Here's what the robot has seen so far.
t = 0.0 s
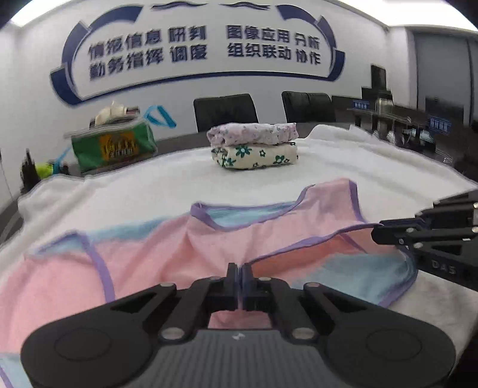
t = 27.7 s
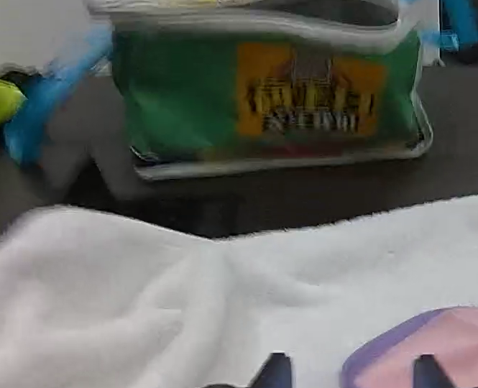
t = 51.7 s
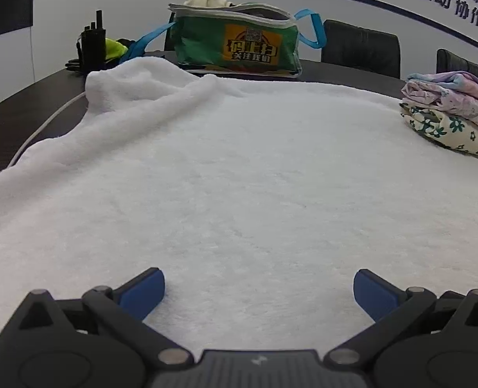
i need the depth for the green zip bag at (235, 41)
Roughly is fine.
56 centimetres.
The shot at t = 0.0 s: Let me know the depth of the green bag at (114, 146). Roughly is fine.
59 centimetres.
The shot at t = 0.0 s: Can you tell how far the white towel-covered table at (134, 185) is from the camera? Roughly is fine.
44 centimetres.
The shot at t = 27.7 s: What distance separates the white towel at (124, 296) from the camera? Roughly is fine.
28 centimetres.
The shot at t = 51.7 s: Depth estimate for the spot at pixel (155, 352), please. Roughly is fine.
6 centimetres.
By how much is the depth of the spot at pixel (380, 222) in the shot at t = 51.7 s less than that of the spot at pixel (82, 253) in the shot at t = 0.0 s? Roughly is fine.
3 centimetres.
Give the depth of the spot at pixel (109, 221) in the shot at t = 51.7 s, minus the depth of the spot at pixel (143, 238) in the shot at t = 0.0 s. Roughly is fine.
-7 centimetres.
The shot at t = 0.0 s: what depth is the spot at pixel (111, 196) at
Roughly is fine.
40 centimetres.
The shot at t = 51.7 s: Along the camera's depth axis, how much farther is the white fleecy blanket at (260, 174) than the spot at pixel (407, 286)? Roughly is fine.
10 centimetres.
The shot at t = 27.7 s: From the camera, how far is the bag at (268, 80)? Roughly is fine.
44 centimetres.
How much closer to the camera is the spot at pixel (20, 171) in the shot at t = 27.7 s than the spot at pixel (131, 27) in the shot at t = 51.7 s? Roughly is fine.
167 centimetres.
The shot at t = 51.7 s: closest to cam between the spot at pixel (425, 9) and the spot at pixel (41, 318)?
The spot at pixel (41, 318).
